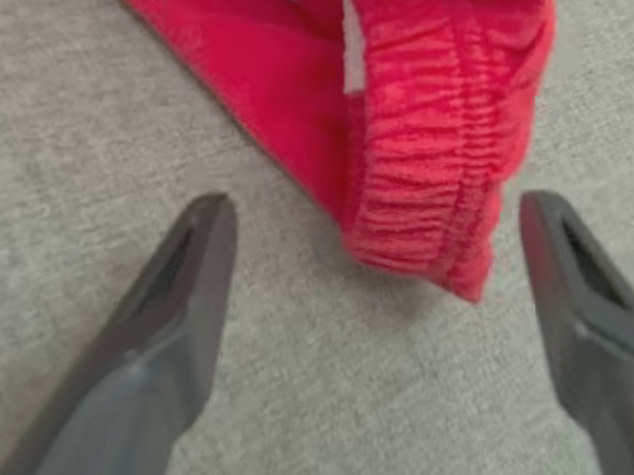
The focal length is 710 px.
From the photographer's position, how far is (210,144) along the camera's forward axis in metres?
0.123

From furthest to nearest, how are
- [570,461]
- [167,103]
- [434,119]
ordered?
[570,461], [167,103], [434,119]

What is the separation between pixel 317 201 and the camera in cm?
12.9

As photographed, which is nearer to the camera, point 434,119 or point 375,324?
point 434,119

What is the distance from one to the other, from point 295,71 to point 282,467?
6.7 cm

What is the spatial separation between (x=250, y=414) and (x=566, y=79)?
0.115m

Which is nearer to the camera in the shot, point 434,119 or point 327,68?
point 434,119

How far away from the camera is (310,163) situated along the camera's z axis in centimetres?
12.8

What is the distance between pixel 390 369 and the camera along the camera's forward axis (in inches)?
5.10

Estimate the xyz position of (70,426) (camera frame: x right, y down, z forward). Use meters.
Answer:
(-0.024, 0.018, 0.075)

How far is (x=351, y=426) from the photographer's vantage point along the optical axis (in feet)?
0.406

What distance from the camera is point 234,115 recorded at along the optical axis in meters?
0.126

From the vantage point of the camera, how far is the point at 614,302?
0.276 feet

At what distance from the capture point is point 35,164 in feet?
0.361

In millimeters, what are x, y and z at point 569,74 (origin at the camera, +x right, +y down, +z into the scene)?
(64, -42, 175)

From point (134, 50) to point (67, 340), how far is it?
0.049 meters

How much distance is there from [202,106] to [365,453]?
2.58 inches

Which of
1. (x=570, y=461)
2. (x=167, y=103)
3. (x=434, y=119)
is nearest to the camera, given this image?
(x=434, y=119)

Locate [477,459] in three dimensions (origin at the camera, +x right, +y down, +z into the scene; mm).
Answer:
(30, 41, 135)

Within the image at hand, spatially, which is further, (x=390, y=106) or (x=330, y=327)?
(x=330, y=327)

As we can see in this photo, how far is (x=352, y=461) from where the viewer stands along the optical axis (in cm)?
12.3

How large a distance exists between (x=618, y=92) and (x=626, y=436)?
5.32 inches
